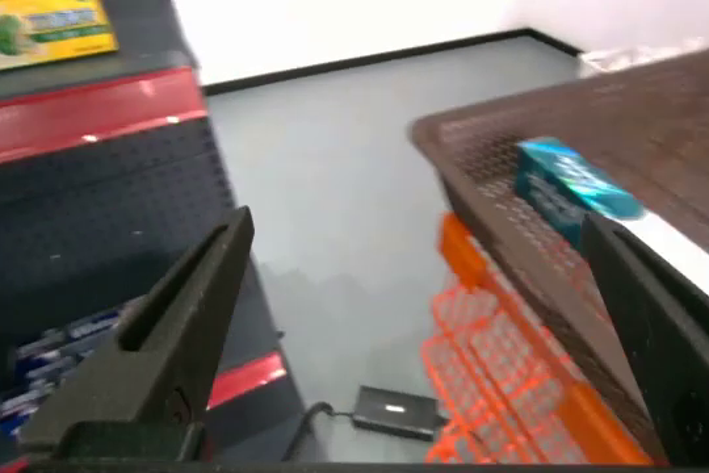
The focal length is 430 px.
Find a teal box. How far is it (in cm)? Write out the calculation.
Pixel: (562, 184)
Edges: (543, 219), (593, 166)
Span in the image = √((593 − 543)² + (219 − 166)²) = 73 px
True span ≈ 6.8 cm
Depth = focal length × true span ÷ span in the image = 430 × 6.8 ÷ 73 = 40.1 cm
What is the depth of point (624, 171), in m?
0.47
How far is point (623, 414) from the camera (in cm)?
28.5
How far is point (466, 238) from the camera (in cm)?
42.6
